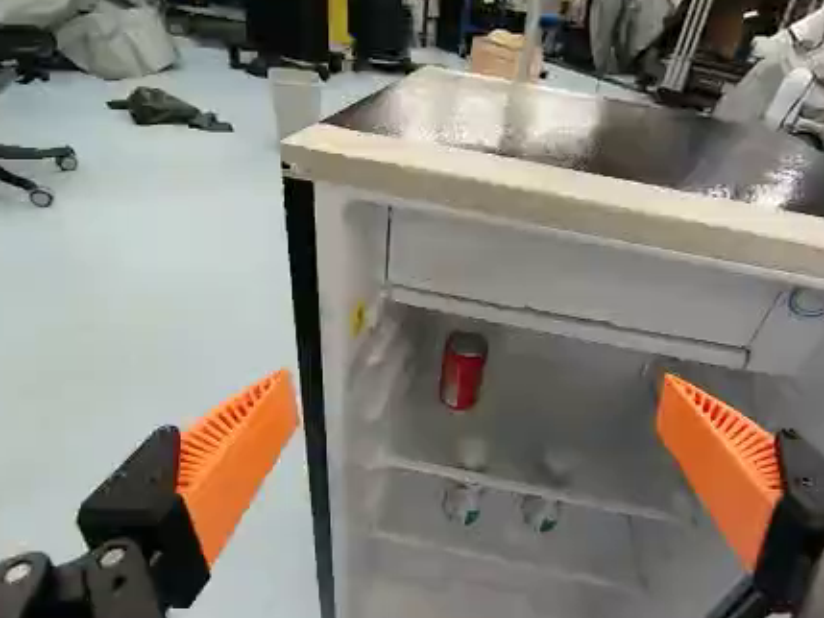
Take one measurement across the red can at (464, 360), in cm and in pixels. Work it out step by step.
True size ≈ 10.8 cm
Opposite edges: (456, 410), (469, 332)
Size in the image = sqrt((469 - 456)^2 + (410 - 332)^2) = 79 px
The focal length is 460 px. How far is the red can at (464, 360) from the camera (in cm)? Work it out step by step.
Depth = focal length * true size / size in the image = 460 * 10.8 / 79 = 62.9 cm
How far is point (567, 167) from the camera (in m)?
0.312
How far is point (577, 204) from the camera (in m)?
0.269
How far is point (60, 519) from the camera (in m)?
0.785
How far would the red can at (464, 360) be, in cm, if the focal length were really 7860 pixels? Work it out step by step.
Depth = focal length * true size / size in the image = 7860 * 10.8 / 79 = 1074.5 cm
